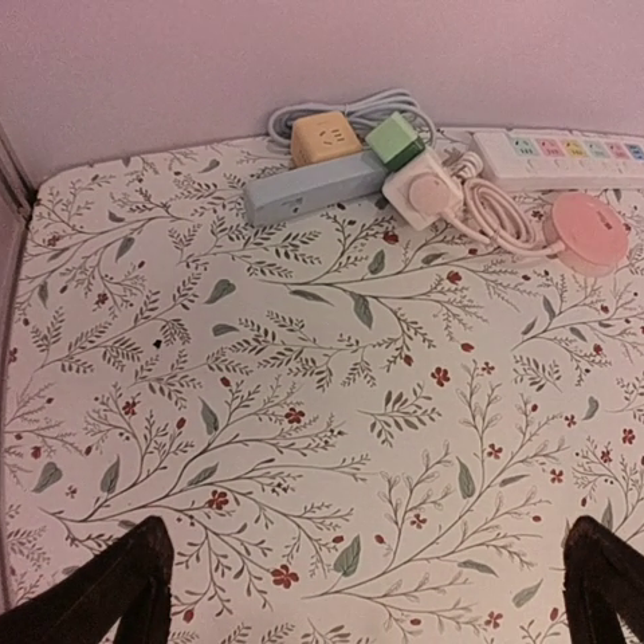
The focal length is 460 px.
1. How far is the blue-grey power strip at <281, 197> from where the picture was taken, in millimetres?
408mm
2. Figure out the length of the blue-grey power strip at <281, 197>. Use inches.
5.6in
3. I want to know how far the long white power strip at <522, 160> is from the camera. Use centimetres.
50.2cm
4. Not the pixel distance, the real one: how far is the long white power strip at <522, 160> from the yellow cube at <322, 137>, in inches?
9.4in
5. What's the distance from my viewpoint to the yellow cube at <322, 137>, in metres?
0.430m
